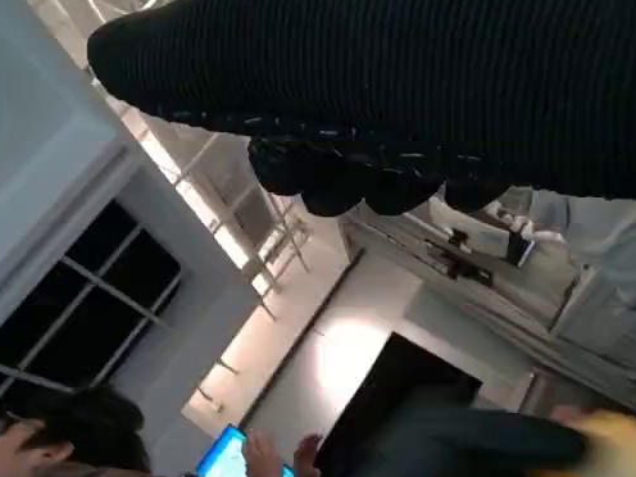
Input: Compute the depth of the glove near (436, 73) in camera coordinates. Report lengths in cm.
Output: 6.6 centimetres
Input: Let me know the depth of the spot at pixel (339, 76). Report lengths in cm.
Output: 7.1 centimetres
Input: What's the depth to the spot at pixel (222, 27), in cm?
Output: 7.7 centimetres
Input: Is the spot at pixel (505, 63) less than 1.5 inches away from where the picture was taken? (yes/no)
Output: no
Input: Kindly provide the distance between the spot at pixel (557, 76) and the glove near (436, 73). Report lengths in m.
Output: 0.014 metres
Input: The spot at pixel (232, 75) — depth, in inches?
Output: 3.1 inches
